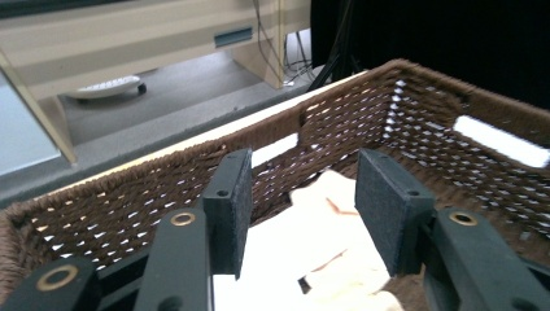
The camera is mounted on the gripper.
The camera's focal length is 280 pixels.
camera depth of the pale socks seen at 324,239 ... 26.6 centimeters
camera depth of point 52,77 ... 111.7 centimeters
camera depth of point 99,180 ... 19.0 centimeters
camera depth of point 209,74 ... 194.7 centimeters
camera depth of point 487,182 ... 29.1 centimeters
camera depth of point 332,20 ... 145.7 centimeters
